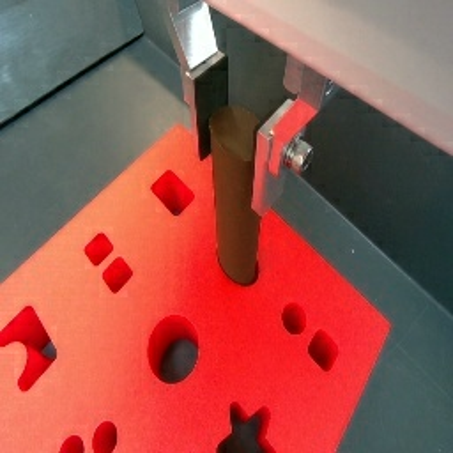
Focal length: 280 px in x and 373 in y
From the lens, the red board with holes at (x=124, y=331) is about 0.19m away.
